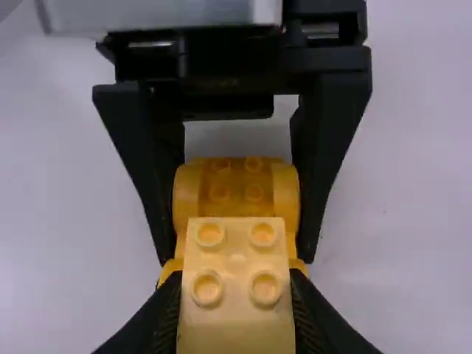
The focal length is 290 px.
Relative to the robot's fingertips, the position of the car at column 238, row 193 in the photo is higher.
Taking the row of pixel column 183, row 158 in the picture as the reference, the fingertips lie below it.
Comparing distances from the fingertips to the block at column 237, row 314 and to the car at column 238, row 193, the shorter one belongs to the block.
